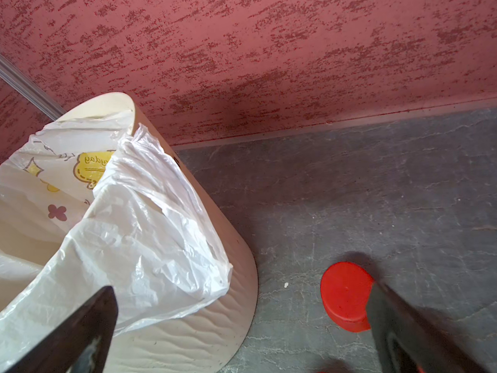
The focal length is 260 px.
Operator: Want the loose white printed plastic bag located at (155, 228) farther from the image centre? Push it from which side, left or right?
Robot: right
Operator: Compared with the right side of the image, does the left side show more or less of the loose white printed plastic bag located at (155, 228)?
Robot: more
